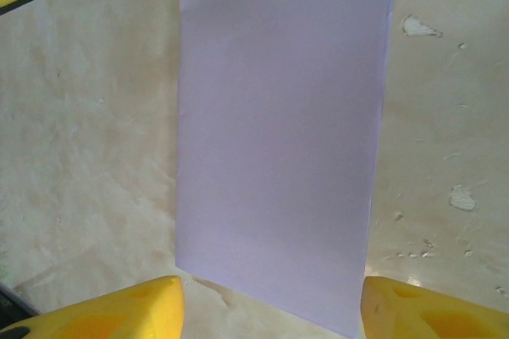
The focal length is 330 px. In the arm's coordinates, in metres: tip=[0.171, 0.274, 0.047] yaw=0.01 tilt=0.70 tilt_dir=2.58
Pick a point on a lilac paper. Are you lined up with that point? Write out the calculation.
Lilac paper: pixel (284, 37)
Going straight down, the gripper lands at: (333, 253)
Gap right in the image: about -0.020 m
Gap up in the image: about 0.082 m
Image right, in the arm's axes = (cos(yaw), sin(yaw)) = (cos(0.01), sin(0.01)) = (1.000, 0.010)
Image up, in the arm's axes = (-sin(yaw), cos(yaw)) = (-0.010, 1.000)
Move = gap right * image right + gap up * image up = -0.020 * (1.000, 0.010) + 0.082 * (-0.010, 1.000) = (-0.021, 0.082) m
Goal = tip + move = (0.171, 0.274) + (-0.021, 0.082) = (0.150, 0.356) m
Length of the move = sqrt((-0.021)^2 + 0.082^2) = 0.085 m
Lined up (within 0.02 m)? 0.085 >= 0.02, so no
